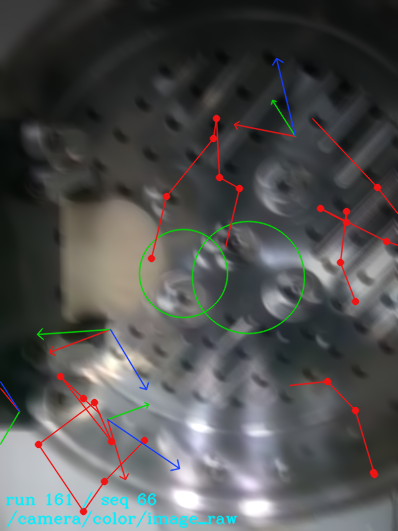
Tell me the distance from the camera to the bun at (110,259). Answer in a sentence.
The camera is 22.2 centimeters from the bun at (110,259).
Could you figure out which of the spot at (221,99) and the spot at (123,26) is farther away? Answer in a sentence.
I think the spot at (221,99).
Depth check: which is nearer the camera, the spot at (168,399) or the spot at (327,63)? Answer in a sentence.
The spot at (327,63) is closest.
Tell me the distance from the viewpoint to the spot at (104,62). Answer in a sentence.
The camera is 23.6 centimeters from the spot at (104,62).
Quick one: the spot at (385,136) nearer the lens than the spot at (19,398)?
No
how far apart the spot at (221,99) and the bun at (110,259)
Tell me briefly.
Best guess: 12.2 centimeters.
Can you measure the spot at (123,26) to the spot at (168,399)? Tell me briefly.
approx 25.0 centimeters
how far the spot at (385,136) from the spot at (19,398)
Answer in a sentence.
It comes to 24.0 centimeters.
